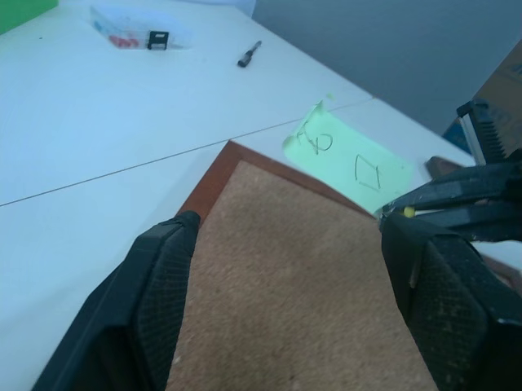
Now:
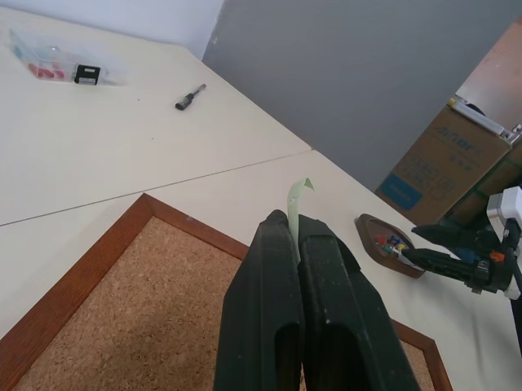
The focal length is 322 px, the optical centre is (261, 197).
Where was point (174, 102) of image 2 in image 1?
[236, 59]
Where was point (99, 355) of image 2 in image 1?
[223, 265]
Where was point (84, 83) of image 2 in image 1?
[156, 49]
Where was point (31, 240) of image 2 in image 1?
[148, 181]
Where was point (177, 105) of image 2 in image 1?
[239, 62]
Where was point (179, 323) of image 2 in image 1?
[281, 245]
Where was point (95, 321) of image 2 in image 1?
[213, 240]
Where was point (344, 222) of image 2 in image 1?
[414, 165]
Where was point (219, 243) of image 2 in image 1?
[302, 181]
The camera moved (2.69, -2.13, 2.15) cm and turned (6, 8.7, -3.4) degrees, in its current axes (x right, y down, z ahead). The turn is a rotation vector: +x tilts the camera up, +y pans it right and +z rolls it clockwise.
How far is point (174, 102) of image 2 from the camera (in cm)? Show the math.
Same point in image 1: (236, 59)
Lens distortion: small
Without the rotation = (236, 59) rotated by (-6, -8.7, 3.4) degrees = (195, 92)
Parallax in x = 195 − 174 = 21 px
Pixels from centre = 195 − 261 = -66 px
Depth = (focal length × move right − pixels from centre × move ahead) / parallax = (322 × 2.69 − (-66) × 2.15) / 21 = (866.18 − (-141.9)) / 21 = 1008.08 / 21 = 48.0 cm
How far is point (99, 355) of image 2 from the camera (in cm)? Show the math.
Same point in image 1: (223, 265)
Lens distortion: small
Without the rotation = (223, 265) rotated by (-6, -8.7, 3.4) degrees = (165, 300)
Parallax in x = 165 − 99 = 66 px
Pixels from centre = 165 − 261 = -96 px
Depth = (focal length × move right − pixels from centre × move ahead) / parallax = (322 × 2.69 − (-96) × 2.15) / 66 = (866.18 − (-206.4)) / 66 = 1072.58 / 66 = 16.3 cm
